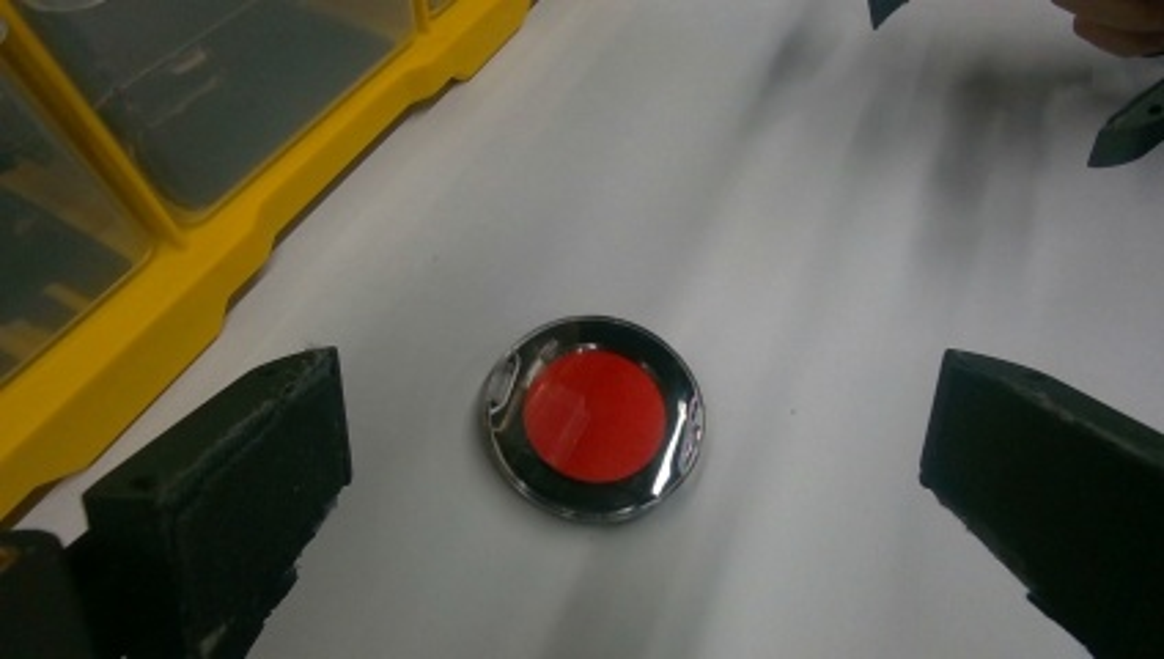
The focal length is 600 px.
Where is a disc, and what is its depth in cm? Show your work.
Pixel: (591, 418)
Edges: (484, 418), (701, 418)
Apparent size = 701 - 484 = 217 px
Actual size ~ 6.3 cm
Depth = focal length * actual size / apparent size = 600 * 6.3 / 217 = 17.4 cm
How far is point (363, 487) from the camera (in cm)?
16.3
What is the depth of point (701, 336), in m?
0.200
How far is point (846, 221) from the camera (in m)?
0.233
